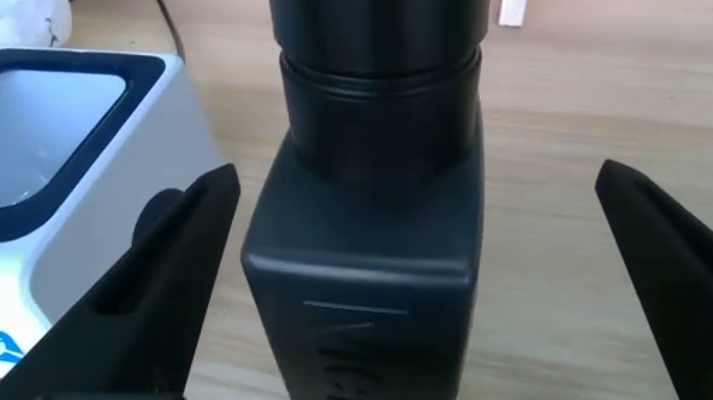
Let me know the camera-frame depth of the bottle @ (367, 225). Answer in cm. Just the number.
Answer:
6.5
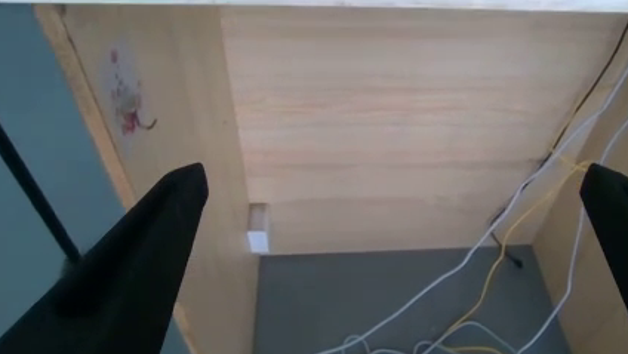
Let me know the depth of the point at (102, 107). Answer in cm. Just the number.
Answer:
32.4
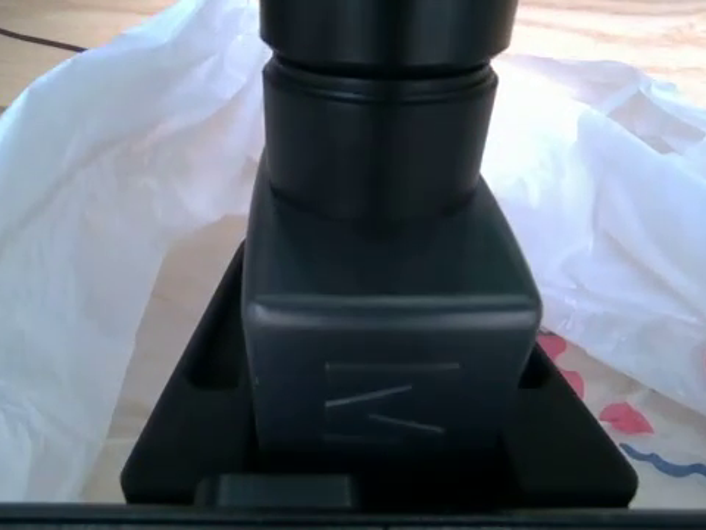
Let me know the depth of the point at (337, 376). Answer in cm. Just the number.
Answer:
6.1
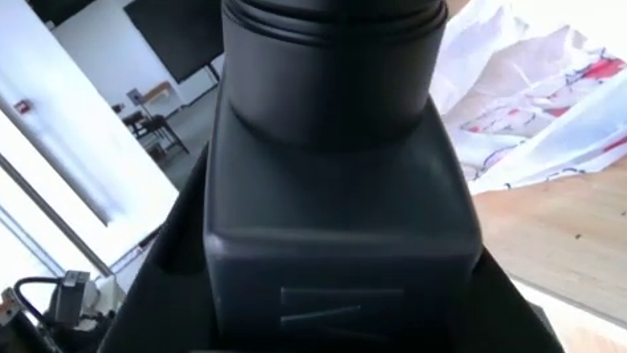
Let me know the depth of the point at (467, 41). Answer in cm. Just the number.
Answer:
59.6
